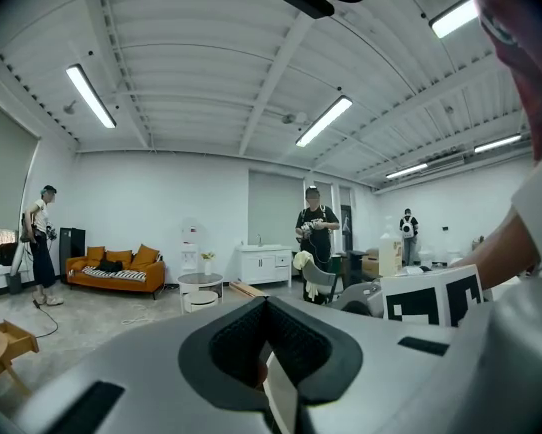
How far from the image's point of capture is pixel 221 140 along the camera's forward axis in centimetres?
273.9

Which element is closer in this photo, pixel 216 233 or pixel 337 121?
pixel 337 121

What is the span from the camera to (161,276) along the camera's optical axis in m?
2.178

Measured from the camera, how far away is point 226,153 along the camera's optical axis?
2901mm

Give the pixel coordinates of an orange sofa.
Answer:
[116,270]

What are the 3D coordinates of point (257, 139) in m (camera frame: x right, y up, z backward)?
(-0.261, 1.535, -2.789)

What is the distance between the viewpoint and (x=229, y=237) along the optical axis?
9.403 ft

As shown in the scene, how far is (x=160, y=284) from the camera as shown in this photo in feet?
6.851

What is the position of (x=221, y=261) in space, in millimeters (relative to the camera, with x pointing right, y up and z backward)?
(-953, -857, -2742)

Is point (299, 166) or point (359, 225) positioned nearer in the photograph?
point (299, 166)

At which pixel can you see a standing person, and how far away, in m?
[314,229], 1.783 m

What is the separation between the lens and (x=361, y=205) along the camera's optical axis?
14.917ft

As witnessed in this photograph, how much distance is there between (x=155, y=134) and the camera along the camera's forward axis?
2.224m

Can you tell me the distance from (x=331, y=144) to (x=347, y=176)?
1.606 m

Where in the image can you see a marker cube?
[432,302]

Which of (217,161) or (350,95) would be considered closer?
(350,95)

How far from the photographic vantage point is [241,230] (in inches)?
117.12

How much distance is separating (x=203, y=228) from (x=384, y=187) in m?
5.822

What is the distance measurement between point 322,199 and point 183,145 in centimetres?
361.7

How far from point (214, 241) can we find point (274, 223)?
135.0cm
